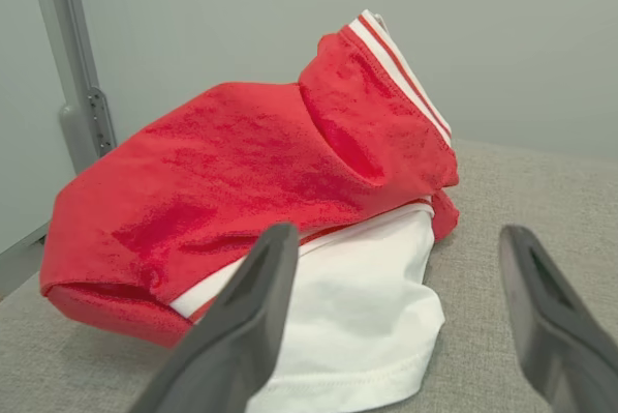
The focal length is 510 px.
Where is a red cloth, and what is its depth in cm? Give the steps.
Position in the image: (316, 150)
Edges: (48, 299), (434, 110)
Apparent size = sqrt((434 - 48)^2 + (299 - 110)^2) = 430 px
Actual size: about 21.5 cm
Depth = focal length * actual size / apparent size = 510 * 21.5 / 430 = 25.5 cm
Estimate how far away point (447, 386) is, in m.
0.24
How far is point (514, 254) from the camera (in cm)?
9.5
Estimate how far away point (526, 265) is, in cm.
9.2
